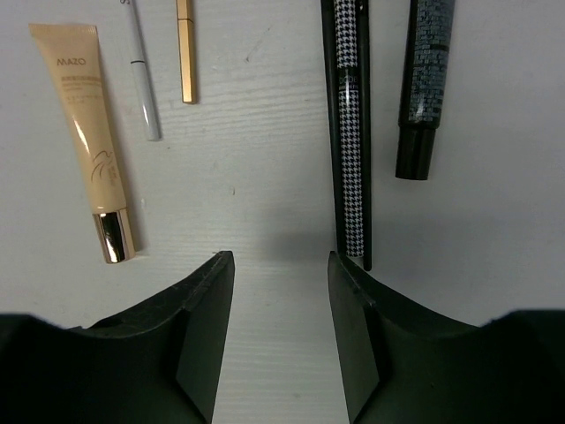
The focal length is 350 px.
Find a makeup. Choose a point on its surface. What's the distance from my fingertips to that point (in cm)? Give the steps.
Where the fingertips would meet: at (279, 259), depth ≈ 14.9 cm
Makeup: at (67, 46), depth ≈ 17.3 cm
Ahead = object depth − fingertip depth = 17.3 − 14.9 = 2.4 cm
Right of the fingertips ≈ -10.7 cm
Down from the fingertips ≈ -10.3 cm
Distance = √(ahead² + right² + down²) = √(2.4² + (-10.7)² + (-10.3)²) = 15.0 cm
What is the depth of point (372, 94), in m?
0.169
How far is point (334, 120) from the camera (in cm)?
17.1
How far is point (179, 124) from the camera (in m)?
0.185
